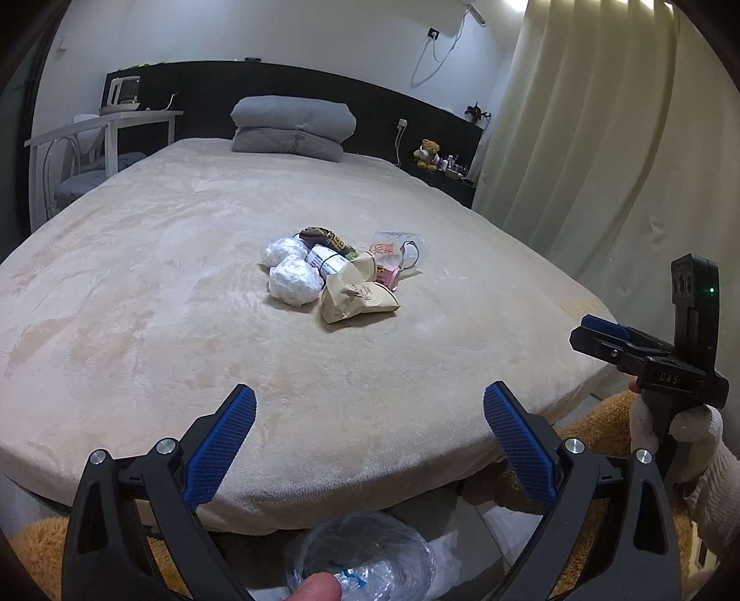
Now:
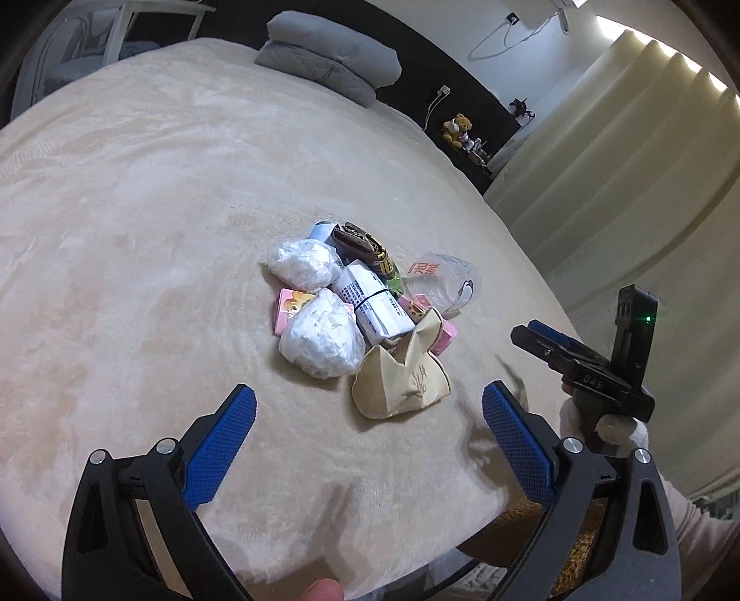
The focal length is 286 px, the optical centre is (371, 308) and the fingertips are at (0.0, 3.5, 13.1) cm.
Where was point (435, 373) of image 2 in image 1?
[382, 293]
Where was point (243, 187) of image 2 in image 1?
[241, 229]
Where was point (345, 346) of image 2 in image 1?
[304, 275]
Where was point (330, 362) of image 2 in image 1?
[296, 286]
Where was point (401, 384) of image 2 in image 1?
[337, 285]
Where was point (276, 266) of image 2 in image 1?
[267, 260]
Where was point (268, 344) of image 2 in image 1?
[264, 296]
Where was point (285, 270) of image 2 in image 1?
[272, 260]
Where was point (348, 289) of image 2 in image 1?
[313, 261]
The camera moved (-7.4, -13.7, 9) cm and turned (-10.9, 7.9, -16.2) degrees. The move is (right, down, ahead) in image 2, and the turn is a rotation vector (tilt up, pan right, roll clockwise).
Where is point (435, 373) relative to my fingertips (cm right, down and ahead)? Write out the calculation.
In image 1: (382, 293)
Lens distortion: small
With the camera's turn undone = (382, 293) rotated by (10.9, -7.9, 16.2) degrees = (354, 236)
Disparity in y = 236 − 373 = -137 px
Pixels from centre = 236 − 308 = -72 px
Depth = (focal length × move down − pixels from centre × move ahead) ÷ disparity = (286 × (-13.7) − (-72) × 9) ÷ (-137) = (-3918.2 − (-648)) ÷ (-137) = -3270.2 ÷ (-137) = 23.9 cm
Right of the camera ≈ 5.5 cm
Down from the camera ≈ 5.7 cm
From the fingertips = (right, down, depth) − fingertips = (5.5, 5.7, 23.9) − (0.0, 3.5, 13.1) = (5.5, 2.2, 10.8) cm
Between the fingers? no
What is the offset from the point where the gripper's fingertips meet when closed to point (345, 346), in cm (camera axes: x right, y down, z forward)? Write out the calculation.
In image 1: (304, 275)
Lens distortion: small
With the camera's turn undone = (304, 275) rotated by (10.9, -7.9, 16.2) degrees = (278, 191)
Disparity in y = 191 − 346 = -155 px
Pixels from centre = 191 − 308 = -117 px
Depth = (focal length × move down − pixels from centre × move ahead) ÷ disparity = (286 × (-13.7) − (-117) × 9) ÷ (-155) = (-3918.2 − (-1053)) ÷ (-155) = -2865.2 ÷ (-155) = 18.5 cm
Right of the camera = (x − centre x) × depth ÷ focal length = (345 − 371) × 18.5 ÷ 286 = -1.7 cm
Down from the camera = (y − centre y) × depth ÷ focal length = (346 − 308) × 18.5 ÷ 286 = 2.5 cm
From the fingertips = (right, down, depth) − fingertips = (-1.7, 2.5, 18.5) − (0.0, 3.5, 13.1) = (-1.7, -1.0, 5.4) cm
Between the fingers? no
